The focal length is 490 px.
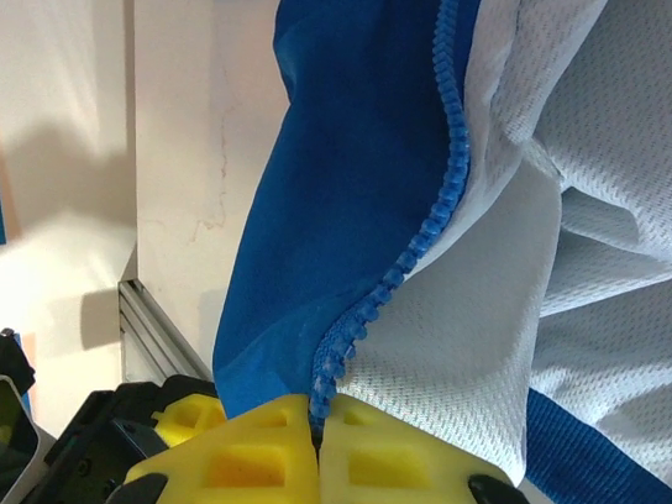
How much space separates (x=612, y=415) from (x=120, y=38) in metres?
0.58

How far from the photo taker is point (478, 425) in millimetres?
115

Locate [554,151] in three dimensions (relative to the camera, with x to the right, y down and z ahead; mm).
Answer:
(63, -29, 144)

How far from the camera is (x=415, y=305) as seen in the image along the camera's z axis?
120 millimetres

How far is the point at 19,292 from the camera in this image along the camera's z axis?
0.56m

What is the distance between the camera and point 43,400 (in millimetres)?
639

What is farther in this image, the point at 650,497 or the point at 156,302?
the point at 156,302

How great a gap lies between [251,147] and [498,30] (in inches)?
9.44

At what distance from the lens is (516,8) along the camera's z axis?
11.2cm

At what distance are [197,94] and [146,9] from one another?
128 mm

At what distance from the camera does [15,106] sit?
490mm

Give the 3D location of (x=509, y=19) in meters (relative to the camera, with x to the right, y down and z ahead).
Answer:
(0.040, -0.053, 0.112)

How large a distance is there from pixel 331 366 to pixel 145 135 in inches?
18.40

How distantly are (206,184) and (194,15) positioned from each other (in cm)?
13.1

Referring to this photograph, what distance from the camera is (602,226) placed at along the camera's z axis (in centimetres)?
14.7

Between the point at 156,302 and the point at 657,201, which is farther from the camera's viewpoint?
the point at 156,302

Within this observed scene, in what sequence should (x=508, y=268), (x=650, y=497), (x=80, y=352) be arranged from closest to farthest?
(x=508, y=268), (x=650, y=497), (x=80, y=352)

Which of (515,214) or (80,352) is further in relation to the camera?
(80,352)

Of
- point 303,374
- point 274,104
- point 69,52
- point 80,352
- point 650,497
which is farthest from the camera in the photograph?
point 80,352

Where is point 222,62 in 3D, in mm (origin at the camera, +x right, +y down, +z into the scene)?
(-81, -136, 343)

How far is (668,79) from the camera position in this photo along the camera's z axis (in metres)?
0.13

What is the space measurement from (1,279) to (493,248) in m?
0.60

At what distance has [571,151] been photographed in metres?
0.14
